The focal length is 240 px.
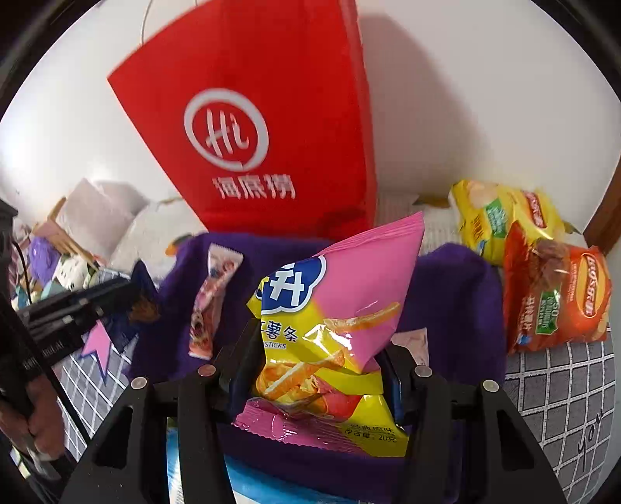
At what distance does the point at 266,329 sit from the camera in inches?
3.44

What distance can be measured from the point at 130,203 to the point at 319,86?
1.883 feet

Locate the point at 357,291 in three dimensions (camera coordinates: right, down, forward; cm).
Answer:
(1.6, 1.0, 8.7)

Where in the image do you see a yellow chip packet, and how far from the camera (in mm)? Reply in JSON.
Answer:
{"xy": [501, 217], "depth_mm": 189}

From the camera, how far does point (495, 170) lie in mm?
244

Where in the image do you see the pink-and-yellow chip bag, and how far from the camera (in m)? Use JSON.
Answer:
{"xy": [334, 310], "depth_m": 0.086}

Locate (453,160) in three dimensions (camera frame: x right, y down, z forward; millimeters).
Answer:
(185, -138, 258)

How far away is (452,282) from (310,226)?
15.4 centimetres

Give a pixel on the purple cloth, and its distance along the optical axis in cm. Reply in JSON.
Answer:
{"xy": [446, 287], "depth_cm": 19.3}

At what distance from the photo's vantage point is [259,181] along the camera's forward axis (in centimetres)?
21.3

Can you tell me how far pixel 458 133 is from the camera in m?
0.225

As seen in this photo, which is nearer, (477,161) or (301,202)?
(301,202)

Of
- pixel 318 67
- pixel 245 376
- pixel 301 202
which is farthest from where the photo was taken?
pixel 301 202

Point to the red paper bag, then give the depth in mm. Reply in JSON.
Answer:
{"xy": [252, 116], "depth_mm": 153}

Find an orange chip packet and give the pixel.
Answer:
(555,291)

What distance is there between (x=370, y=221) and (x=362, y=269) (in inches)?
6.70

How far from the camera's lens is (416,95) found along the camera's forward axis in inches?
8.05

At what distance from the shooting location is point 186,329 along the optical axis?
0.244 meters

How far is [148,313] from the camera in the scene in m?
0.151

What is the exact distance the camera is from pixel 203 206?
27.1 centimetres

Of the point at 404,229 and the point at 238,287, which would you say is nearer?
the point at 404,229

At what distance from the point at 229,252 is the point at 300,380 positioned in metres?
0.204
